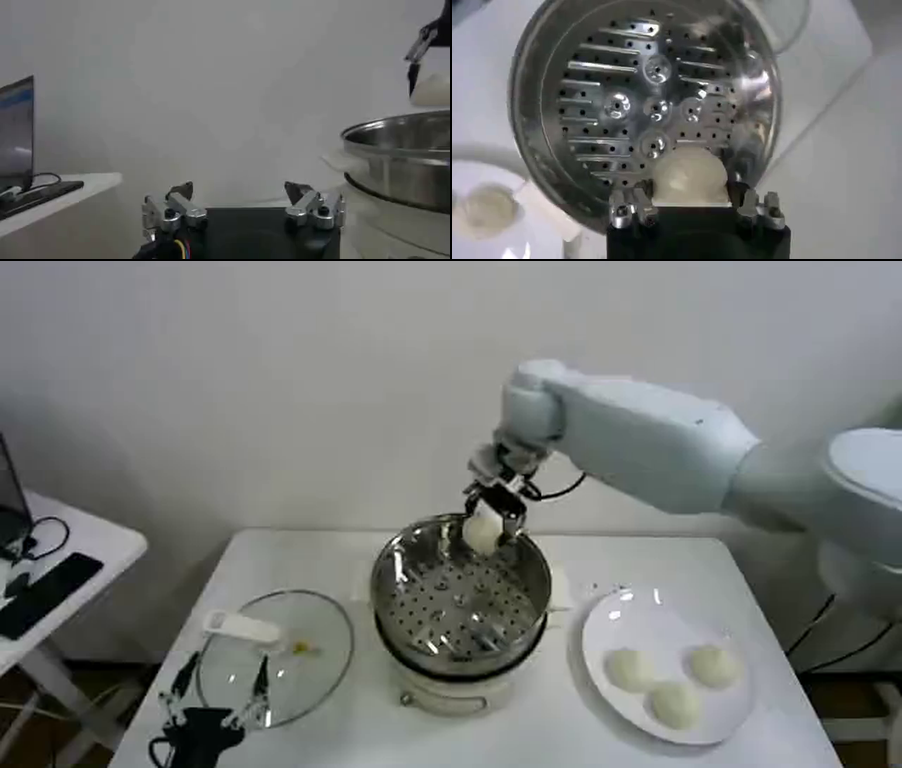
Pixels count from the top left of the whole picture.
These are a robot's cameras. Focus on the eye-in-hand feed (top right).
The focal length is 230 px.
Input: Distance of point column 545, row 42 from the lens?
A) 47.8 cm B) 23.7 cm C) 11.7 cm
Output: B
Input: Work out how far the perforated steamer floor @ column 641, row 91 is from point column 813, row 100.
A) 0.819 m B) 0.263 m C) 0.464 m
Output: C
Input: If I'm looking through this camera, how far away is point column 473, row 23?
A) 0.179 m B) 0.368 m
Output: B
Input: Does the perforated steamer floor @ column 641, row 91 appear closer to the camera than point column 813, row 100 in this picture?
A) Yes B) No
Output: A
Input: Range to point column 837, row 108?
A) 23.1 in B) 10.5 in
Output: A
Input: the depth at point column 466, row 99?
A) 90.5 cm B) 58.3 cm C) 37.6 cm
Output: C
